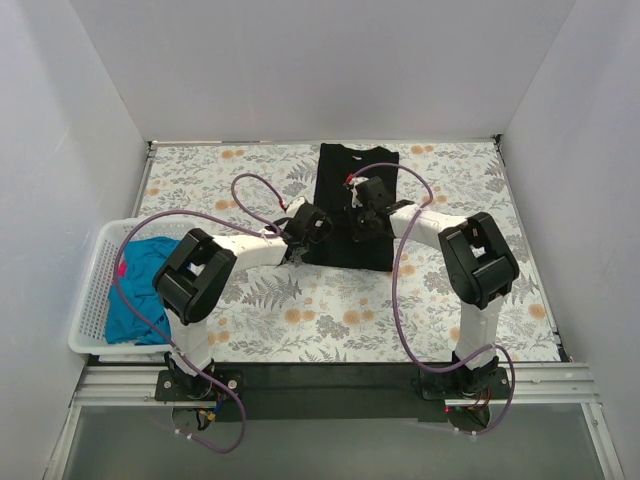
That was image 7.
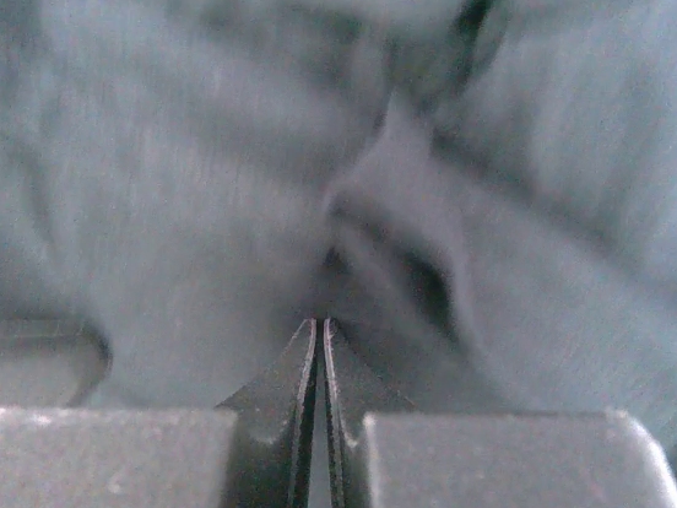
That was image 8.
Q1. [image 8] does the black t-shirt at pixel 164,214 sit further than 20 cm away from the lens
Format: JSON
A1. {"value": false}

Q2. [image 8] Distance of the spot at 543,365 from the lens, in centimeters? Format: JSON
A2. {"value_cm": 12.8}

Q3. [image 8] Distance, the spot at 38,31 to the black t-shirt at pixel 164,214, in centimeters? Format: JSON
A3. {"value_cm": 6.2}

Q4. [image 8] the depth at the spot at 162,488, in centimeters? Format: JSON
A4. {"value_cm": 3.2}

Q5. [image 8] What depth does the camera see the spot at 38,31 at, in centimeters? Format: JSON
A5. {"value_cm": 13.6}

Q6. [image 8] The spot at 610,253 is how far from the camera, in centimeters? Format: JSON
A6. {"value_cm": 12.4}

